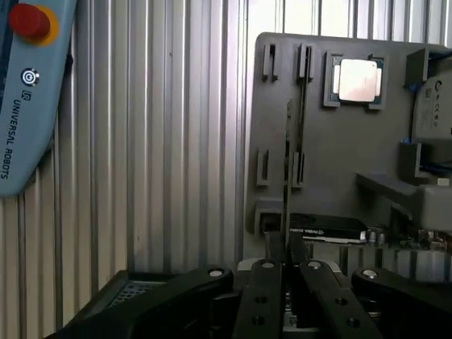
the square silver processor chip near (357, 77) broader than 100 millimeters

Nope.

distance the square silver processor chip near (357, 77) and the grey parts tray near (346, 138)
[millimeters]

63 millimeters.

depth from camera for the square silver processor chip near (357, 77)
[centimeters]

32.0 centimeters.

